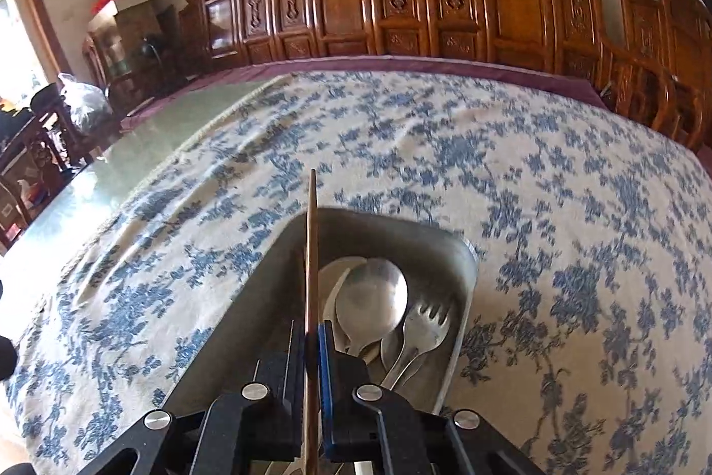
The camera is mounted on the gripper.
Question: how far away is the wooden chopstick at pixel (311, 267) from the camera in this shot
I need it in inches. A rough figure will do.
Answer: around 6in

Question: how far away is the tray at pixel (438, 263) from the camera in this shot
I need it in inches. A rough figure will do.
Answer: around 7in

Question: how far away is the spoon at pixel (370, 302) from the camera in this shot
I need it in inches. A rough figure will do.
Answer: around 7in

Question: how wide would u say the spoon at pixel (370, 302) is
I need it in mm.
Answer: around 48mm

